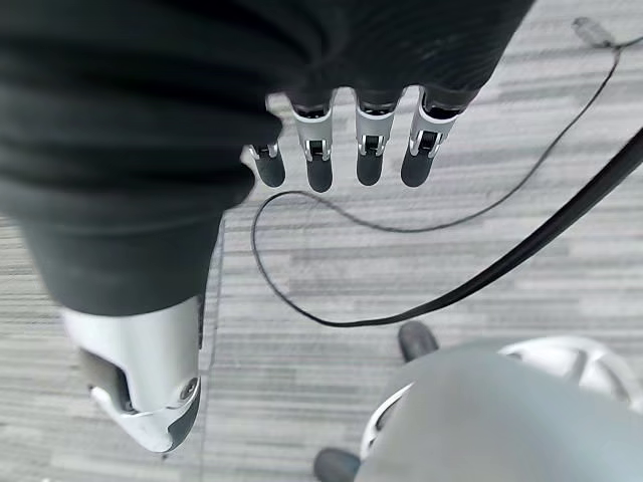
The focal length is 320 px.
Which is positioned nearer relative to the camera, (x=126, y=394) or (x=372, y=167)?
(x=126, y=394)

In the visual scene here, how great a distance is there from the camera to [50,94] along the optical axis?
0.043 metres

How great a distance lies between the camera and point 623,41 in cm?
59.2

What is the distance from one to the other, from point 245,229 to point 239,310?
0.574 ft

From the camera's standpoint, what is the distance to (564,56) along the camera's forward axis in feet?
2.008

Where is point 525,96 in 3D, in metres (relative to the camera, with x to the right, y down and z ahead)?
(0.426, -0.307, 0.614)

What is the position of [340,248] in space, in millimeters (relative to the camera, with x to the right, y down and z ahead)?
(69, -15, 638)

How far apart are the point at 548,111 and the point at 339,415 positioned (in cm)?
69.1

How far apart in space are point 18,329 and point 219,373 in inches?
22.16

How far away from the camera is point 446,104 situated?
0.105 meters

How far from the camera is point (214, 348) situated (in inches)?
26.03

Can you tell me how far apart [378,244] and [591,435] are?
0.485m

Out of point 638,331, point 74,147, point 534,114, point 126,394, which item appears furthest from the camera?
point 534,114

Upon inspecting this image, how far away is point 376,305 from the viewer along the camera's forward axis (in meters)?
0.604

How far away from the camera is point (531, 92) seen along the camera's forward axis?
0.613m

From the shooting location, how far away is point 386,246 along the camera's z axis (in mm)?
619

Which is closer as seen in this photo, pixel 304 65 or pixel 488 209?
pixel 304 65

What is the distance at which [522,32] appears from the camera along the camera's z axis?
637 millimetres

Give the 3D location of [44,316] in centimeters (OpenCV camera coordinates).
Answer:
(-63.9, 15.0, 78.0)

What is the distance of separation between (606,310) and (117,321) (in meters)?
0.713

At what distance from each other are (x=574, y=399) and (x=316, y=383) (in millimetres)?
474

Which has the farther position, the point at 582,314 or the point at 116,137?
the point at 582,314

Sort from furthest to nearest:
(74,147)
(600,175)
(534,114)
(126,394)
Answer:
(534,114), (600,175), (126,394), (74,147)
